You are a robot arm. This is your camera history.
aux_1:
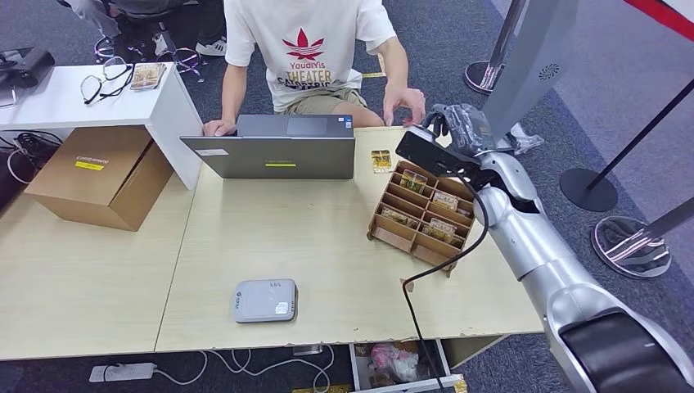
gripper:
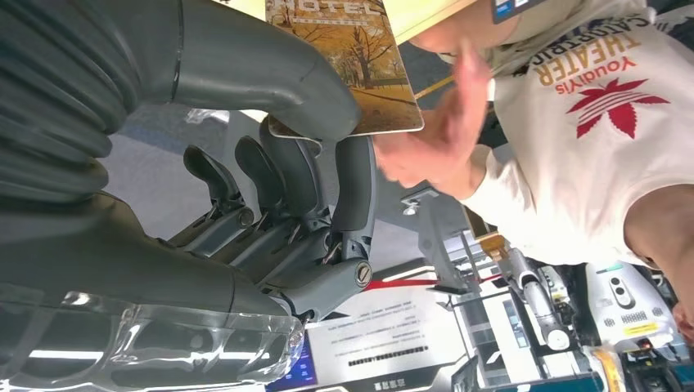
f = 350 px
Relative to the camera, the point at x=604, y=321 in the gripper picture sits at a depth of 1.45 m.
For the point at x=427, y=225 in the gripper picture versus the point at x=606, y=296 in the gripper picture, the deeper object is the point at x=427, y=225 in the gripper picture.
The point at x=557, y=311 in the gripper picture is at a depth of 1.58 m.
